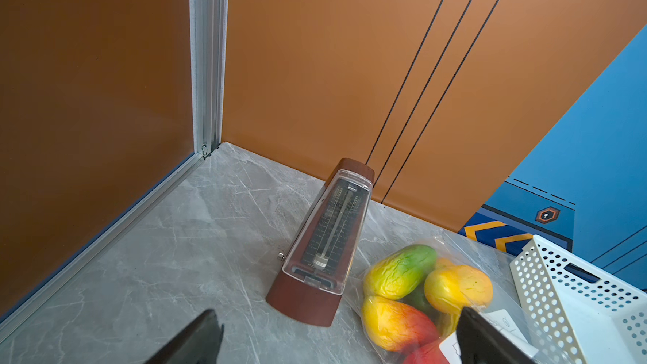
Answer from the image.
**Distance from the end of the fingers to the mango at pixel x=395, y=276, please. [centimeters] Just the number.**
26.3

